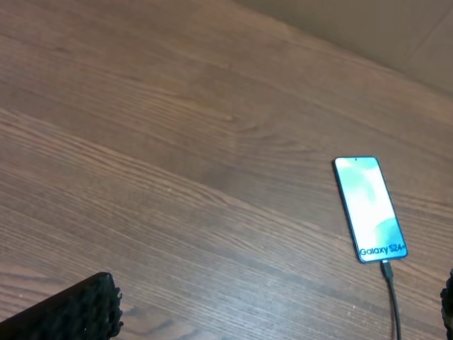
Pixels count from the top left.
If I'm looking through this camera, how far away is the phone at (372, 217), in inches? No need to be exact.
18in

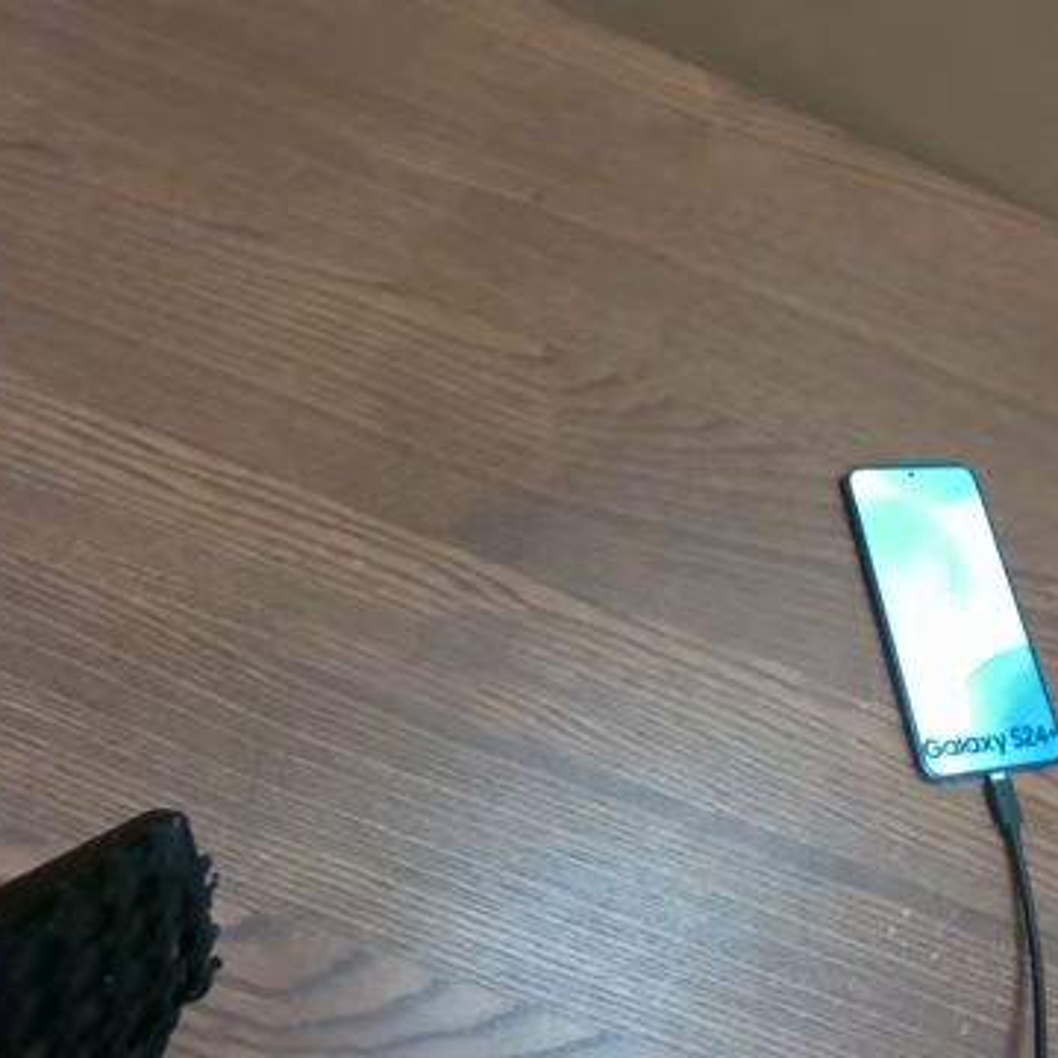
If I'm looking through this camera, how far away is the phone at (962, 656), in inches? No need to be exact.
18in

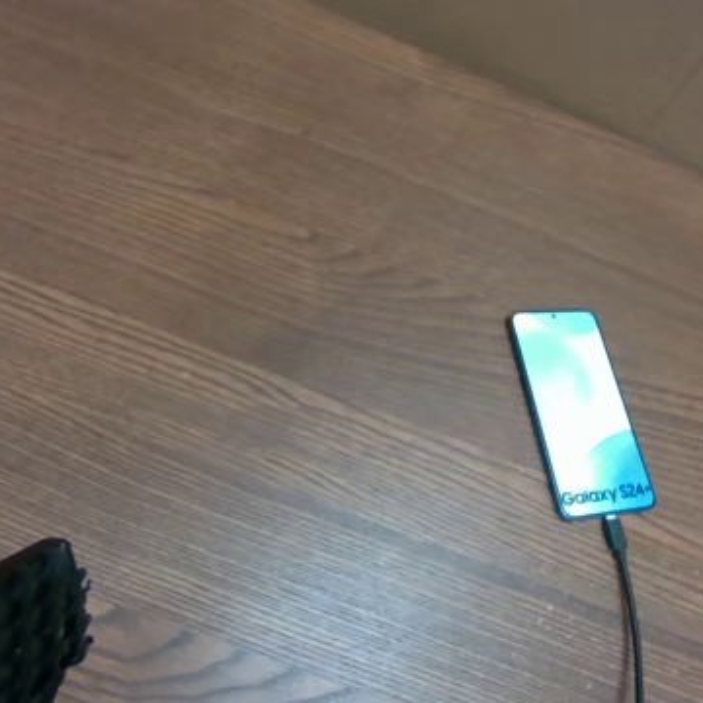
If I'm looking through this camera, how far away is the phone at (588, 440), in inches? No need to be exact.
18in

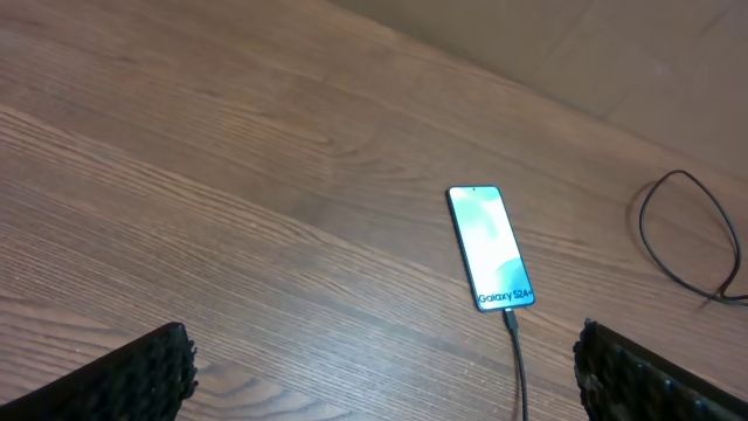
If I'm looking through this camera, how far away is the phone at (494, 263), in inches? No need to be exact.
18in

